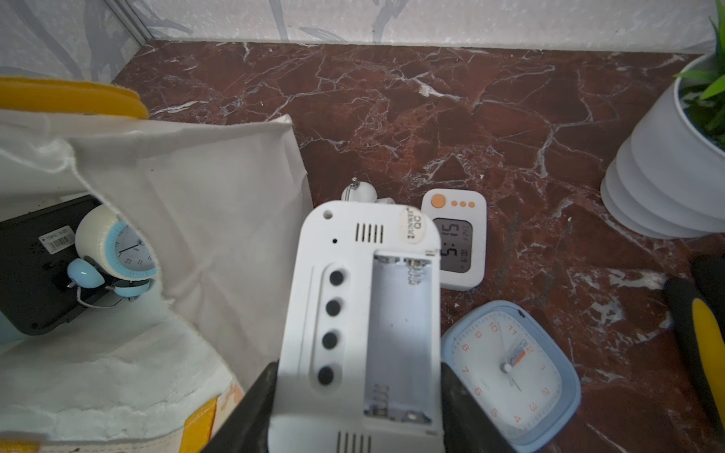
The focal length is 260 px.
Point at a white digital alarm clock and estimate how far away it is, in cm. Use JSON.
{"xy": [454, 208], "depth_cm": 27.3}
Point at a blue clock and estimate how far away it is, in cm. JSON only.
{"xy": [509, 364], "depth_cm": 21.3}
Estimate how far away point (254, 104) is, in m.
0.45
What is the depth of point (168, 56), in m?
0.56
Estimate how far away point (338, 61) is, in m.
0.46
